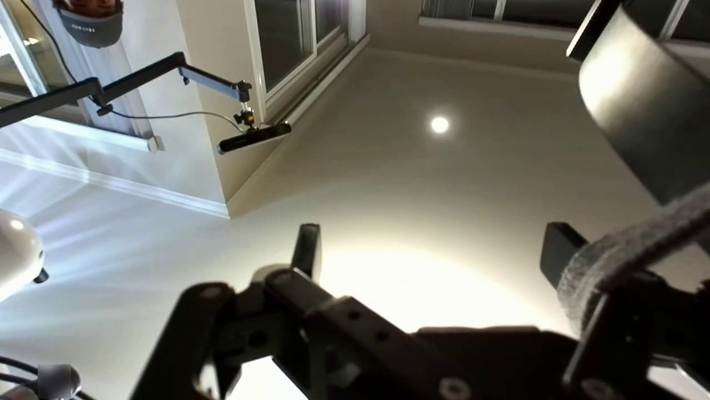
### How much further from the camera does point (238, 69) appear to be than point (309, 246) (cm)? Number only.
212

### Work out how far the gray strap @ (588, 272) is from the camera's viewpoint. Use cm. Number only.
13

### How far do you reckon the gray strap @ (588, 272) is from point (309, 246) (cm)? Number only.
9

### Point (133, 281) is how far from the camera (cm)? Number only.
201

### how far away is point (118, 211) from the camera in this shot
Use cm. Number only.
240

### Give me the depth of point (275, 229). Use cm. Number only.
233

